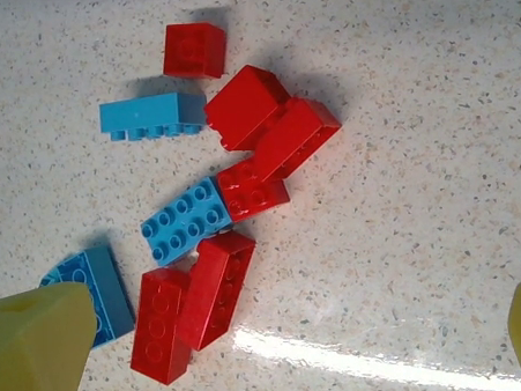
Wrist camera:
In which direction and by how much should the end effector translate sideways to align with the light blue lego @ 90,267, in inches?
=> Left 5.5 inches.
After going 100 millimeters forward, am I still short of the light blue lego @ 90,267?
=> Yes.
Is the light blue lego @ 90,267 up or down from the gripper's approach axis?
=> Down.
